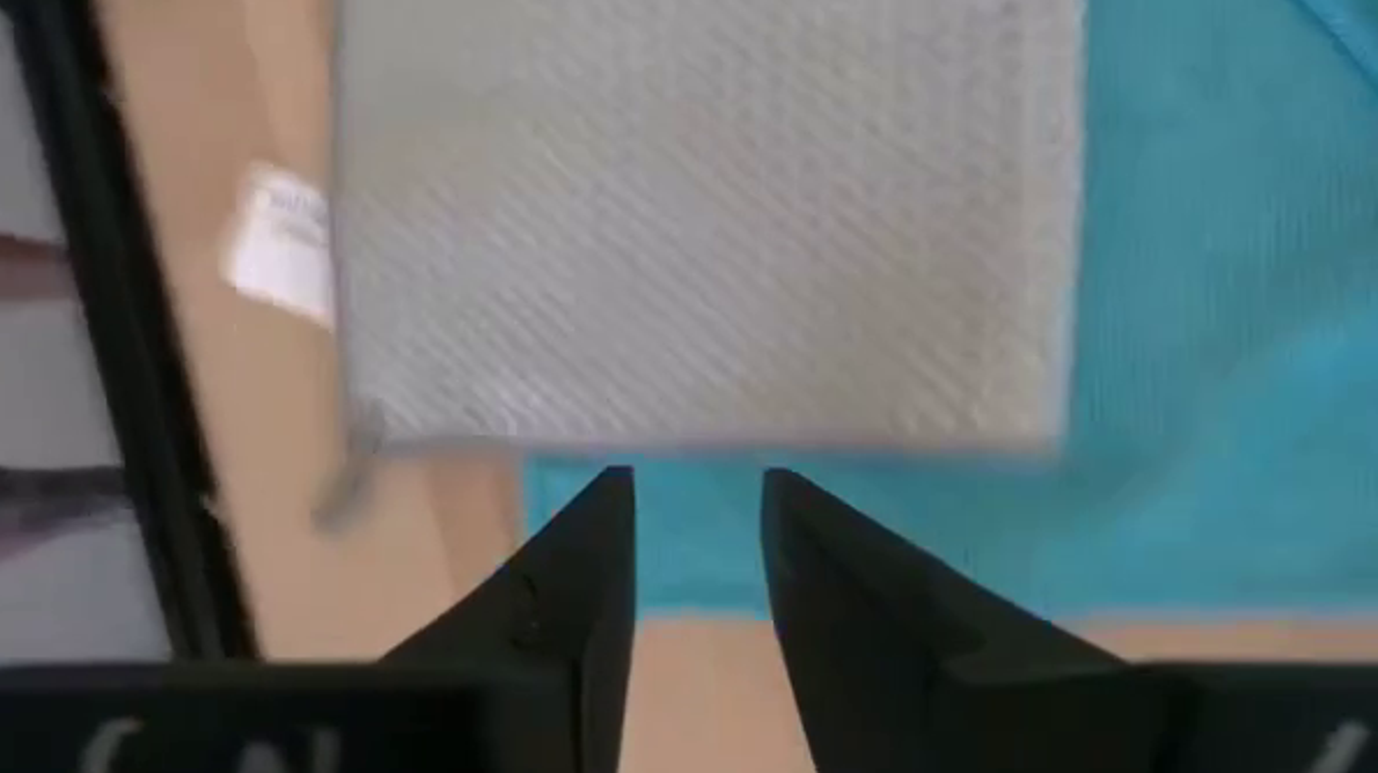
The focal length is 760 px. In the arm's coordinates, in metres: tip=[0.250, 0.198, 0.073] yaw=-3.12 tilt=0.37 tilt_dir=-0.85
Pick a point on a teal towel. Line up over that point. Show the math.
Teal towel: pixel (1203, 510)
Where the gripper would land: (762, 418)
Error right in the image ≈ 0.101 m
Error up in the image ≈ -0.017 m
Image right, in the arm's axes = (cos(yaw), sin(yaw)) = (cos(-3.12), sin(-3.12)) = (-1.000, -0.022)
Image up, in the arm's axes = (-sin(yaw), cos(yaw)) = (0.022, -1.000)
Move = error right · image right + error up · image up = 0.101 · (-1.000, -0.022) + (-0.017) · (0.022, -1.000) = (-0.101, 0.015) m
New position = tip + move = (0.250, 0.198) + (-0.101, 0.015) = (0.149, 0.213) m
Distance to move = √((-0.101)² + 0.015²) = 0.102 m
Lined up to begin with (within 0.02 m)? 0.102 ≥ 0.02, so no
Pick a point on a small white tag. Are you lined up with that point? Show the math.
Small white tag: pixel (276, 267)
Where the gripper would land: (762, 418)
Error right in the image ≈ -0.136 m
Error up in the image ≈ 0.039 m
Image right, in the arm's axes = (cos(yaw), sin(yaw)) = (cos(-3.12), sin(-3.12)) = (-1.000, -0.022)
Image up, in the arm's axes = (-sin(yaw), cos(yaw)) = (0.022, -1.000)
Move = error right · image right + error up · image up = -0.136 · (-1.000, -0.022) + 0.039 · (0.022, -1.000) = (0.137, -0.036) m
New position = tip + move = (0.250, 0.198) + (0.137, -0.036) = (0.387, 0.162) m
Distance to move = √(0.137² + (-0.036)²) = 0.142 m
Lined up (within 0.02 m)? 0.142 ≥ 0.02, so no
